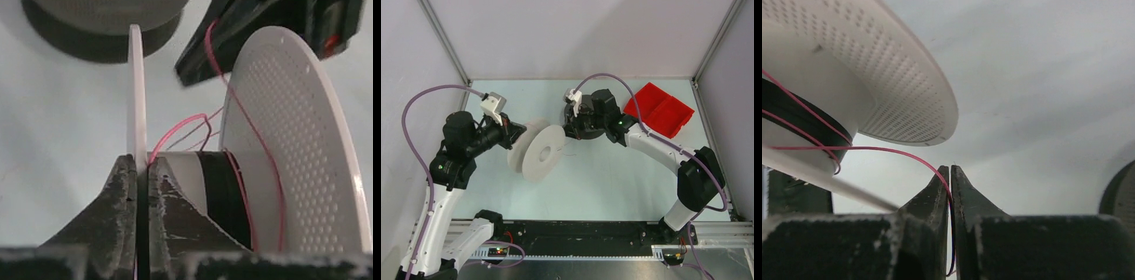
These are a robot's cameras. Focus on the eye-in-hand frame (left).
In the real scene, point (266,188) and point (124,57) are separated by 36.8 cm, point to point.
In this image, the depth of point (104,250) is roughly 7.5 cm.
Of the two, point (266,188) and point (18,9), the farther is point (18,9).
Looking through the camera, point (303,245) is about 16.0 cm away.
